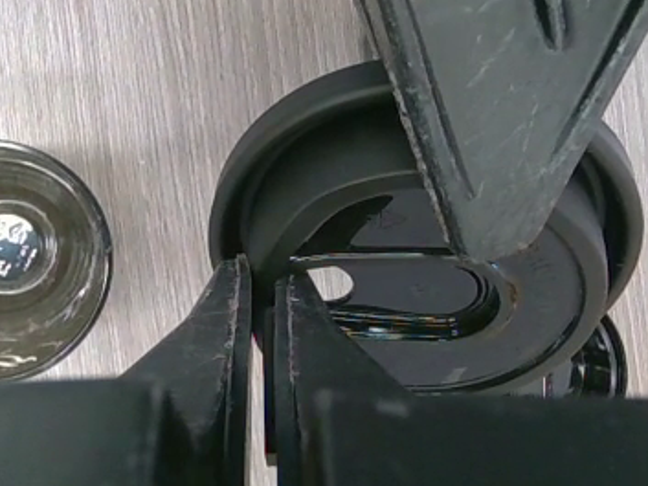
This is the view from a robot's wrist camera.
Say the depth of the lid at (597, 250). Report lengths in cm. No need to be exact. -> Around 14 cm.
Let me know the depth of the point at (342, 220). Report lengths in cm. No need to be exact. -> Around 14 cm.
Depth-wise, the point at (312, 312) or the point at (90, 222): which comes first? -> The point at (312, 312).
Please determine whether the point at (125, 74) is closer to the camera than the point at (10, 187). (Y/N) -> N.
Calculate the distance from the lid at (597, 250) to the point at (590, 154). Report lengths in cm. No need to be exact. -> Around 2 cm.
